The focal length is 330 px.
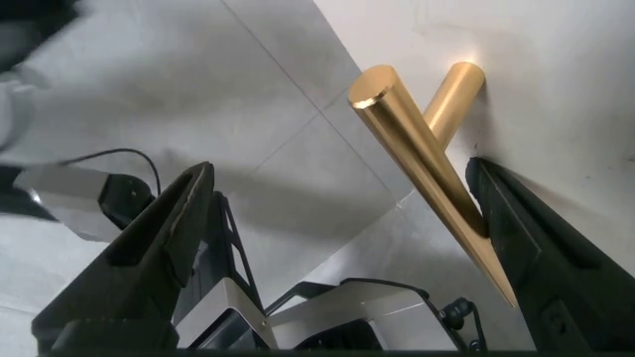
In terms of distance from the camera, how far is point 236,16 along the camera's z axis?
544 millimetres

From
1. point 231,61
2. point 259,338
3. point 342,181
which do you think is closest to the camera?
point 259,338

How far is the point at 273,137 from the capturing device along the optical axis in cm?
70.2

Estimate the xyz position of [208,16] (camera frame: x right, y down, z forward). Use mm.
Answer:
(-179, -269, 536)

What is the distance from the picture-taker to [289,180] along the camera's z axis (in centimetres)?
77.9

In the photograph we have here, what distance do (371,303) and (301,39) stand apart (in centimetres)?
47.3

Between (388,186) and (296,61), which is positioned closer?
(296,61)

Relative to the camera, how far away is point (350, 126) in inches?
28.15

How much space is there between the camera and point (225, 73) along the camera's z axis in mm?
601

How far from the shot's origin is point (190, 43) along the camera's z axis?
55.8 cm

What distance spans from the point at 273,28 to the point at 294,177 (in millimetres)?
335

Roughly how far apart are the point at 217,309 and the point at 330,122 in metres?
0.454

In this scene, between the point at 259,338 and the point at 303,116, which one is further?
the point at 303,116

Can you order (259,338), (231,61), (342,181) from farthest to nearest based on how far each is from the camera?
(342,181)
(231,61)
(259,338)

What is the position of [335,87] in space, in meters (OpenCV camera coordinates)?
(0.039, -0.181, 0.653)

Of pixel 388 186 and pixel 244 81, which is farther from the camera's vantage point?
pixel 388 186

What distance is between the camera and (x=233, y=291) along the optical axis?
1.221 feet

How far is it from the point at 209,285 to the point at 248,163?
1.231ft

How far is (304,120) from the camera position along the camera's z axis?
68.8 centimetres

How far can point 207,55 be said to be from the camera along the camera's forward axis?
0.575 m

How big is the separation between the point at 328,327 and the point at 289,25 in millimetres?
514

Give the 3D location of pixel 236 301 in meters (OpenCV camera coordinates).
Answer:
(-0.089, 0.139, 0.361)

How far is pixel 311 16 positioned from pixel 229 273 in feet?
1.452
